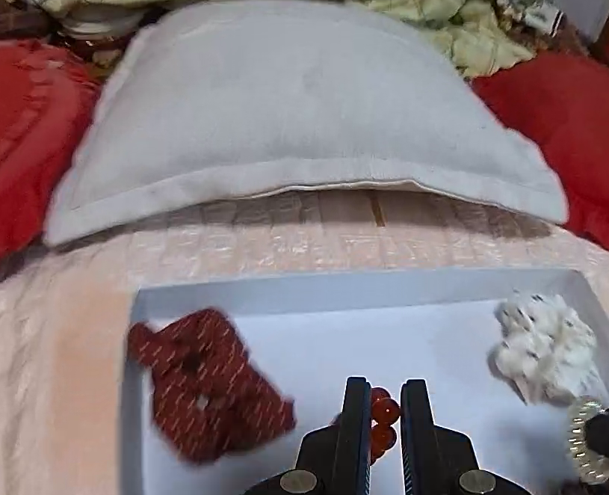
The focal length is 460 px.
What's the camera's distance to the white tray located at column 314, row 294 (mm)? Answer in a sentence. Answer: That's 303 millimetres.
